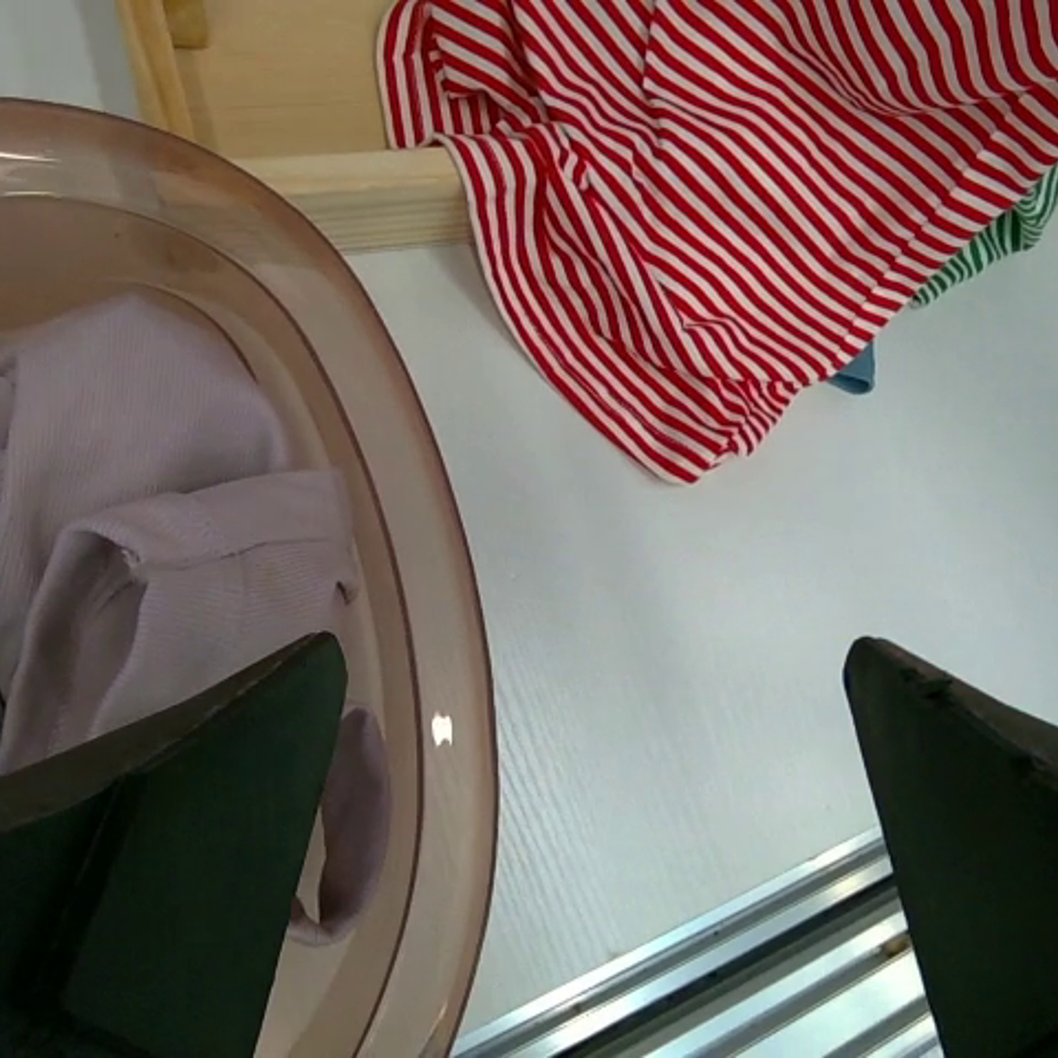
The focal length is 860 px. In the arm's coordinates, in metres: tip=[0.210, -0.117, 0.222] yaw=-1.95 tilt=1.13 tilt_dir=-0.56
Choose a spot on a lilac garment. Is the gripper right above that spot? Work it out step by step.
Lilac garment: at (115, 538)
Spot straight below the gripper: (471, 683)
Gap right in the image ≈ -0.093 m
Gap up in the image ≈ 0.032 m
Image right, in the arm's axes = (cos(yaw), sin(yaw)) = (cos(-1.95), sin(-1.95)) = (-0.370, -0.929)
Image up, in the arm's axes = (-sin(yaw), cos(yaw)) = (0.929, -0.370)
Move = gap right × image right + gap up × image up = -0.093 × (-0.370, -0.929) + 0.032 × (0.929, -0.370) = (0.064, 0.075) m
Goal = tip + move = (0.210, -0.117) + (0.064, 0.075) = (0.274, -0.042) m
Distance to move = √(0.064² + 0.075²) = 0.099 m
Lined up (within 0.02 m)? 0.099 ≥ 0.02, so no
